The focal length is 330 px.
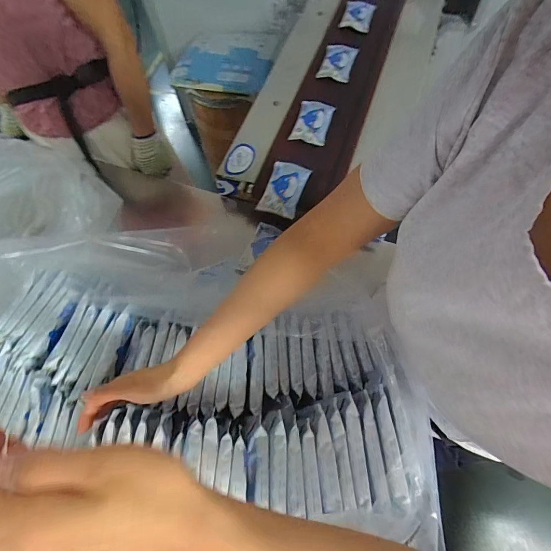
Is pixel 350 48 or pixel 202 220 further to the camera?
pixel 202 220

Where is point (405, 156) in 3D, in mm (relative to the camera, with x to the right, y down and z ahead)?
(104, -95, 266)

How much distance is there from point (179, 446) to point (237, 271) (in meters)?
0.442

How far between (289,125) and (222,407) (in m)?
0.697

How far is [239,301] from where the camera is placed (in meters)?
0.391

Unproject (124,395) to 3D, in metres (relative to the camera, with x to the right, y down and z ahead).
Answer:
(-0.168, 0.134, 0.369)

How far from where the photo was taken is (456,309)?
23.5 cm

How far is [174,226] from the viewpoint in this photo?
128.6 cm

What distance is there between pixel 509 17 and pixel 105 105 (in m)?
0.856

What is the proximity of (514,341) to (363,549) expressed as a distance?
17.6 centimetres

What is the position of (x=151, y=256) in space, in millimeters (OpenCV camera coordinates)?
(-176, -28, 471)

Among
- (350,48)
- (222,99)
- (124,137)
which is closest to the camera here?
(124,137)

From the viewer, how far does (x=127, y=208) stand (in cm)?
111.4

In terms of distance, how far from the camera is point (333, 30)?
1.029 meters

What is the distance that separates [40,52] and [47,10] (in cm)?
8.7

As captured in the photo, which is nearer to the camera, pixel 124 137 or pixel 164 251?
pixel 164 251

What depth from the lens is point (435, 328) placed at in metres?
0.257

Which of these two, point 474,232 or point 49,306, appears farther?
point 49,306

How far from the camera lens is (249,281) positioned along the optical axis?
0.385 m

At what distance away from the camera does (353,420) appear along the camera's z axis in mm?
392

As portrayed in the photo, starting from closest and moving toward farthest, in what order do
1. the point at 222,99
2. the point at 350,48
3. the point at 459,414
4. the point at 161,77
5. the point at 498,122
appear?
the point at 498,122
the point at 459,414
the point at 350,48
the point at 222,99
the point at 161,77

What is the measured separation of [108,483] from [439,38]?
156.4 cm

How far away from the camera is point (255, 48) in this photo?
53.18 inches
